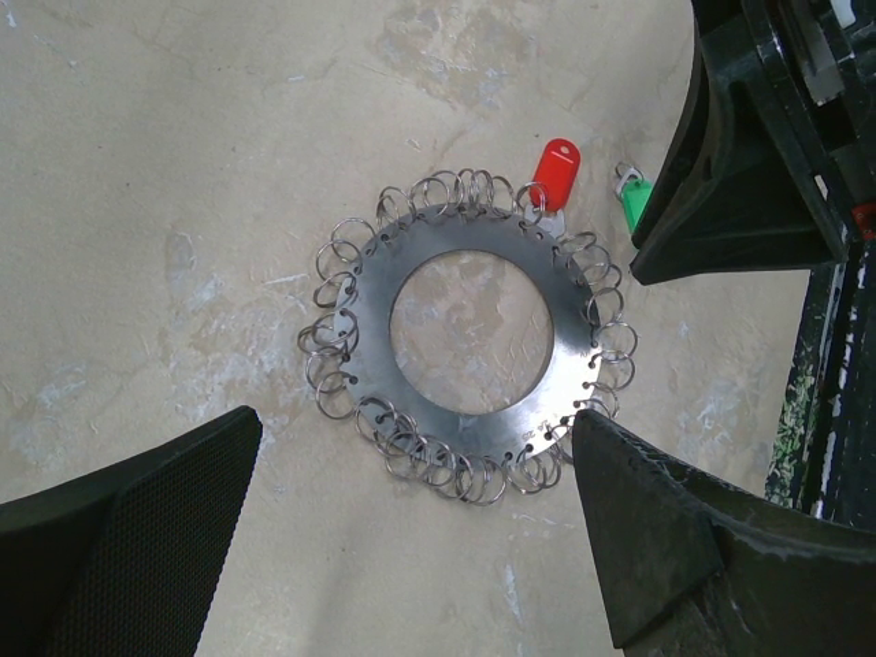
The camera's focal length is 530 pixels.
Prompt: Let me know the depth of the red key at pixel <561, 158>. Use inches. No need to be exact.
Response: 12

